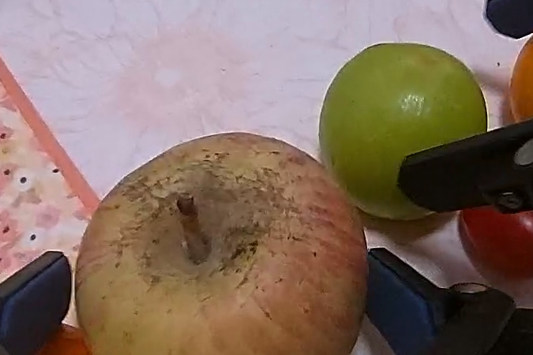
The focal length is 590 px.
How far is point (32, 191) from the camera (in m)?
0.20
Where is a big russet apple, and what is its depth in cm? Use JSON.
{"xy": [219, 277], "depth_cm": 11.2}
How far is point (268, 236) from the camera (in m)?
0.11
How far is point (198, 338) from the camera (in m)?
0.11
